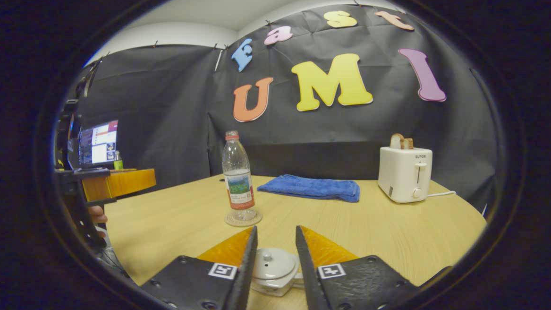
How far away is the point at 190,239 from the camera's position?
220 millimetres

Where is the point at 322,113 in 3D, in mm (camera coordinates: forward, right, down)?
(599, 201, -205)

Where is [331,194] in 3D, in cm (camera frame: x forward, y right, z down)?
(41.0, 16.6, 13.4)

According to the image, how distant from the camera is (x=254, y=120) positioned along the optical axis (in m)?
0.796

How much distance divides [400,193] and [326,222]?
22.1cm

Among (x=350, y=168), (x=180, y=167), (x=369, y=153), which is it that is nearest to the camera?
(x=369, y=153)

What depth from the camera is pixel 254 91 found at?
805 mm

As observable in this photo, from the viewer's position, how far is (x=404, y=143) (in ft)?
1.047

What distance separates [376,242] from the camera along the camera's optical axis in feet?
0.552

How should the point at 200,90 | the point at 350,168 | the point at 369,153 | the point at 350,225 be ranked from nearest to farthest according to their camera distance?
the point at 350,225, the point at 369,153, the point at 350,168, the point at 200,90

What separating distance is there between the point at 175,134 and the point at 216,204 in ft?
2.568

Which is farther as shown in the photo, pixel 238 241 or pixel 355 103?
pixel 355 103

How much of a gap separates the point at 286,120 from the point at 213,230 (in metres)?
0.600

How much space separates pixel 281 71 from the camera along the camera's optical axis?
2.321ft

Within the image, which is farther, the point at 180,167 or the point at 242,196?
the point at 180,167

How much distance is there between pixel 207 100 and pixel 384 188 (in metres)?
1.249

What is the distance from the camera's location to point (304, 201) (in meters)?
0.417

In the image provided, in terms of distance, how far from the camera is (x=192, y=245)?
0.202 meters

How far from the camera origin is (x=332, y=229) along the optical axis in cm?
24.7

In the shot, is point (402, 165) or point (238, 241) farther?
point (402, 165)

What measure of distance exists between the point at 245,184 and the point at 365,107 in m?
0.528

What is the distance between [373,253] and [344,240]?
0.064 metres

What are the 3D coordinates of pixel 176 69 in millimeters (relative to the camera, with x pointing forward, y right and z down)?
(862, -843, -840)
